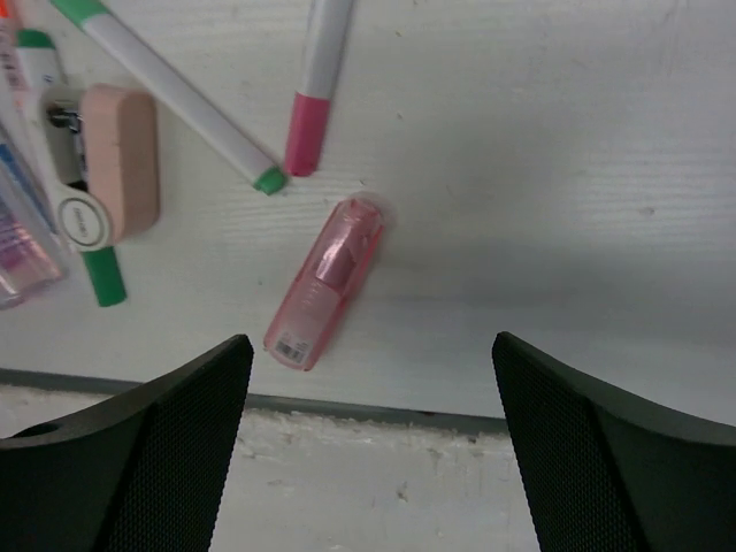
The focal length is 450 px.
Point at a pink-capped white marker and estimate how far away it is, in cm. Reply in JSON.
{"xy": [326, 31], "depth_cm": 15.2}
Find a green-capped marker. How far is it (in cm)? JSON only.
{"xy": [104, 269], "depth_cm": 21.6}
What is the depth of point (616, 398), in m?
0.091
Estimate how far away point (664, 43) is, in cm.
13.6
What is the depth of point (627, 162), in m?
0.151
